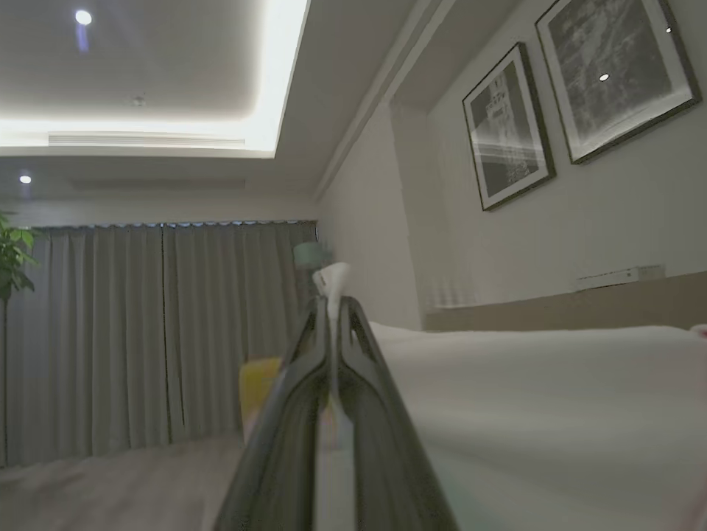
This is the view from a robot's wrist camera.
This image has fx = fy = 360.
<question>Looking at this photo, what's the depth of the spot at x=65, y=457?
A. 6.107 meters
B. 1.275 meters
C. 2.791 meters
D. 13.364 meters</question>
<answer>C</answer>
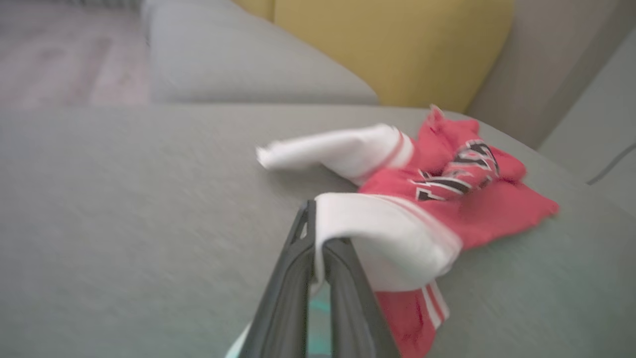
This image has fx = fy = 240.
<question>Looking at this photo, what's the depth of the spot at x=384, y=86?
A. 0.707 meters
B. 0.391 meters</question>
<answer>A</answer>
